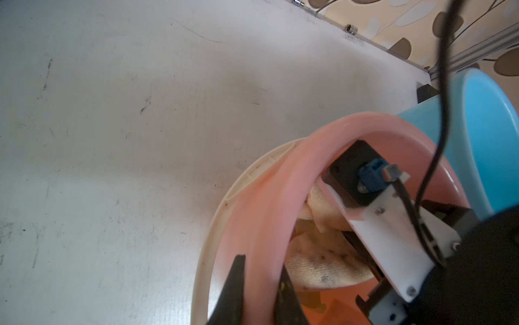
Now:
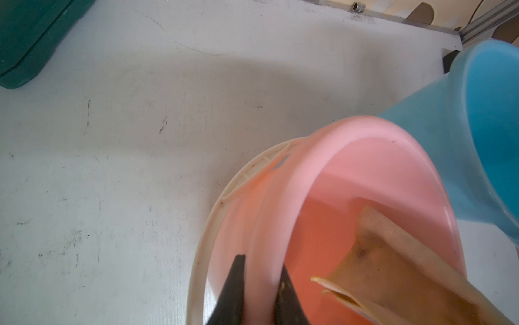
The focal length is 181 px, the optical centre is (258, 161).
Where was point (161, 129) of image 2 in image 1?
[143, 109]
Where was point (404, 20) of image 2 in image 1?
[387, 50]
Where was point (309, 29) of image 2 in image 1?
[308, 37]
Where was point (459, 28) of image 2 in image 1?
[428, 68]
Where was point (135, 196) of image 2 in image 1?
[99, 184]
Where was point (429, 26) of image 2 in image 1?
[406, 60]
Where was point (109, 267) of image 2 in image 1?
[49, 275]
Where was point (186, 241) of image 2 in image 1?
[159, 244]
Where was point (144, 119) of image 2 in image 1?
[122, 95]
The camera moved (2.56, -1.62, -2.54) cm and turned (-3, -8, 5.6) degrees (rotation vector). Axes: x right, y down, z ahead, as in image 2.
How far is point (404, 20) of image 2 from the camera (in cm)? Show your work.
Same point in image 1: (387, 50)
Lens distortion: small, but non-square pixels can throw off triangulation
Depth by eye ≈ 48.0 cm
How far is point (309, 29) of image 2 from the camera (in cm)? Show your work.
Same point in image 1: (308, 37)
Lens distortion: small, but non-square pixels can throw off triangulation
Depth by eye ≈ 37.9 cm
